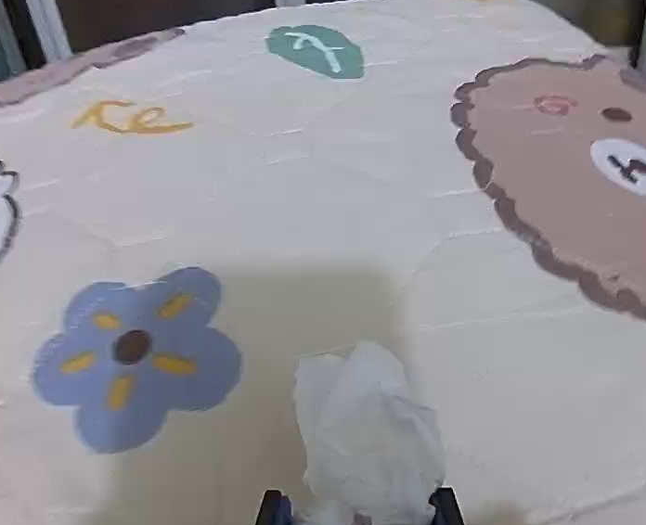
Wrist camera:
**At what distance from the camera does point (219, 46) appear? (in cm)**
Close to 37.9 cm.

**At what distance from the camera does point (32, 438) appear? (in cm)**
Close to 16.7 cm.

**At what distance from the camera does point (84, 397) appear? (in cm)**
Close to 17.8 cm.

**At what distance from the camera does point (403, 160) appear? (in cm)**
Close to 25.5 cm.

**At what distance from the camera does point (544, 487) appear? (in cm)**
Close to 13.7 cm.

